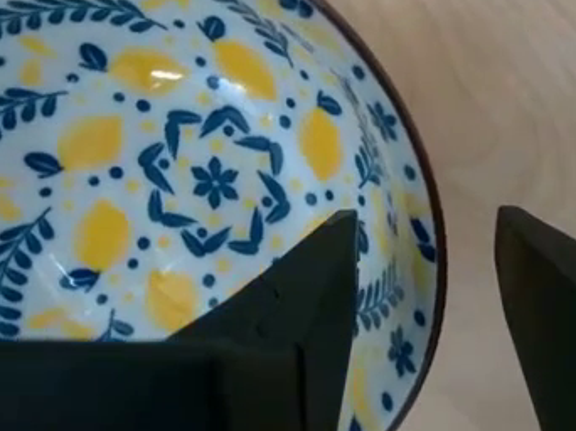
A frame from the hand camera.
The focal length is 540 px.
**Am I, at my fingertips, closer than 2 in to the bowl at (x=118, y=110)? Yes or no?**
No.

